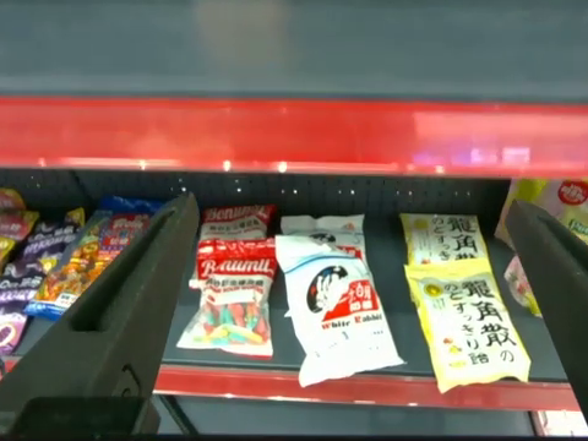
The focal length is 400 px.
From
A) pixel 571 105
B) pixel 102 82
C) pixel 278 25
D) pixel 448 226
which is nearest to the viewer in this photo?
pixel 571 105

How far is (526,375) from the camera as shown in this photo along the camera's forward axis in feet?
1.627

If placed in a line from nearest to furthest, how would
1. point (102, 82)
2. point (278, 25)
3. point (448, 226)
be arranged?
point (102, 82) < point (278, 25) < point (448, 226)

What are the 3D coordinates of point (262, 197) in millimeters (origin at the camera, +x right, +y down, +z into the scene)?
(-52, -39, 706)

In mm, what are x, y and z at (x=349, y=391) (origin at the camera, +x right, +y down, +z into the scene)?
(75, 227, 527)

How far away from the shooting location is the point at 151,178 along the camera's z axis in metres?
0.704

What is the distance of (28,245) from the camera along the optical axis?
72.6 centimetres

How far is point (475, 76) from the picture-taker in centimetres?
22.9

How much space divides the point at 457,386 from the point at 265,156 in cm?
43.8

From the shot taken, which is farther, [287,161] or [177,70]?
[177,70]

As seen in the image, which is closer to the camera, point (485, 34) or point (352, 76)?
point (352, 76)

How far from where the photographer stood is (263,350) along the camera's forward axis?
54.8 cm

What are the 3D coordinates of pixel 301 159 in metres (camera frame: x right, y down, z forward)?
(0.005, -0.034, 0.230)

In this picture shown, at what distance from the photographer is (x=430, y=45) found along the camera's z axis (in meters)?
0.262

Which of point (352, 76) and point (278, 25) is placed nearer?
point (352, 76)

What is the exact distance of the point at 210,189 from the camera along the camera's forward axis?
706 millimetres

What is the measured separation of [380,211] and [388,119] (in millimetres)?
494

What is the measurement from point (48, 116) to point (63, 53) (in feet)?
0.209

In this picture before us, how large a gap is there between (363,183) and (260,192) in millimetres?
176

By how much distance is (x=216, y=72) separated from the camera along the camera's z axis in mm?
248

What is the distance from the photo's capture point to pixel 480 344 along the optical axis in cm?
51.2

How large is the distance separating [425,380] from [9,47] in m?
0.537

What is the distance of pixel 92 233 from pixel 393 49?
0.589 m
